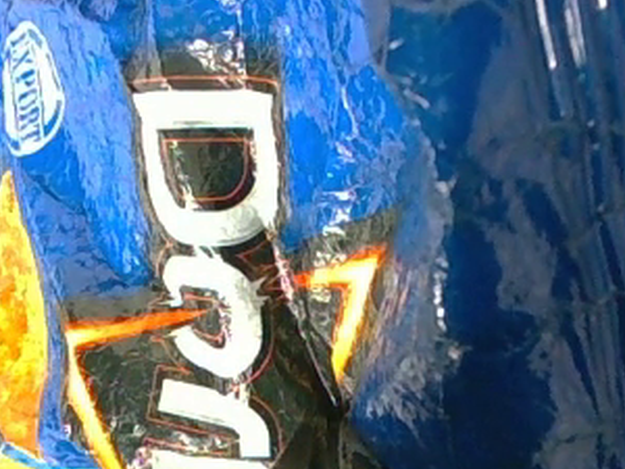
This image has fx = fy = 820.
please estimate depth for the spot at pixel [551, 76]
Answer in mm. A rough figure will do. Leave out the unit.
91
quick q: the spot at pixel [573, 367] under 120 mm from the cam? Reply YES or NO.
YES
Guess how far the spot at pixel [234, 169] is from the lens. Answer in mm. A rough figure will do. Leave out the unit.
141
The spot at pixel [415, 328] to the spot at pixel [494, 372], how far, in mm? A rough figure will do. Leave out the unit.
13
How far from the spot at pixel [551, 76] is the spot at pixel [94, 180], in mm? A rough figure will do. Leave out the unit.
107
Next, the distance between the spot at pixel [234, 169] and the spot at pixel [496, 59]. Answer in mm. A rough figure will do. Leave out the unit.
60
